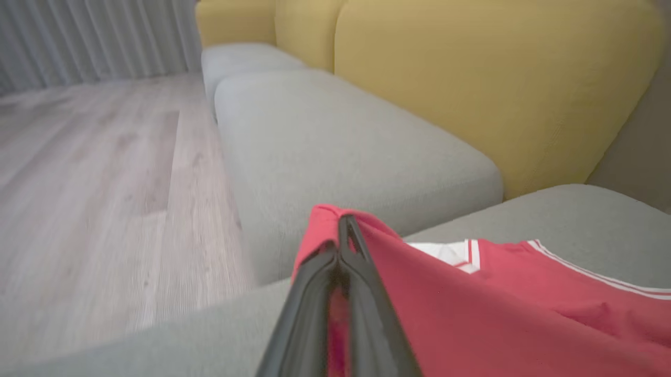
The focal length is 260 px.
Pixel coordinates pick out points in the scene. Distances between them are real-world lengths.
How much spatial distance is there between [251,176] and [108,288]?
574 millimetres

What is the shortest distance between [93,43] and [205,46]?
4.178ft

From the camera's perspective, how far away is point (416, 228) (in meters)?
0.483

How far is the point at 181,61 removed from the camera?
106.84 inches

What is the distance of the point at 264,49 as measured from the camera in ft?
5.695

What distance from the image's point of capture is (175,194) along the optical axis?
102.0 centimetres

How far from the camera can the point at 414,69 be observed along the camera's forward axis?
0.819 m

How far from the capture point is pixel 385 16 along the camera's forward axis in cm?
90.7

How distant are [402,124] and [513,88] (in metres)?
0.257

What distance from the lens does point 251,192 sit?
489mm

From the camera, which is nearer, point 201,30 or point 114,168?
point 114,168

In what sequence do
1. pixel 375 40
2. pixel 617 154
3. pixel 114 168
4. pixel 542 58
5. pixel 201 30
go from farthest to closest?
1. pixel 201 30
2. pixel 114 168
3. pixel 375 40
4. pixel 617 154
5. pixel 542 58

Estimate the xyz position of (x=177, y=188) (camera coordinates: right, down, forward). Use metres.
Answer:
(-0.652, -0.047, 1.049)

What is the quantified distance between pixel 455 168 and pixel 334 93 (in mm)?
551

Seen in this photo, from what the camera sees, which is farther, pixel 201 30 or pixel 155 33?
pixel 155 33

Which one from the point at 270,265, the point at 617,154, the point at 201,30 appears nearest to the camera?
the point at 270,265

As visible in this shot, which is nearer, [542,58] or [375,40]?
[542,58]

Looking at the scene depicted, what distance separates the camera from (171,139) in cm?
141.8

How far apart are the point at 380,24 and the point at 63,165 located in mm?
1585

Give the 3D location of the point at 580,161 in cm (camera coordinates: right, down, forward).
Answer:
(57.7, -9.1, 58.3)

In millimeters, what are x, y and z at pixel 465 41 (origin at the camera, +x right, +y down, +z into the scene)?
(332, -405, 640)

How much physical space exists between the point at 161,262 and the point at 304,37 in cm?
150.2

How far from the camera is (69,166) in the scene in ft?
3.870
